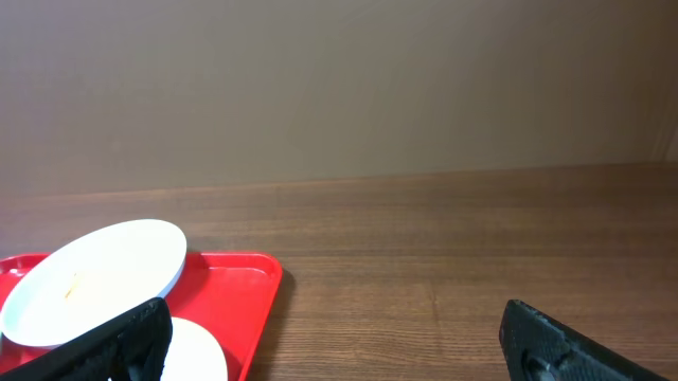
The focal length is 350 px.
If you stood where the camera is, facing the same way, which way, left or right, would you turn your head to look straight at the plate @ x=95, y=280?
(a) left
(b) right
a
For the slowest grab of the plate @ x=95, y=280, should the gripper parked at the right or left edge of the picture be used?
(a) right
(b) left
a
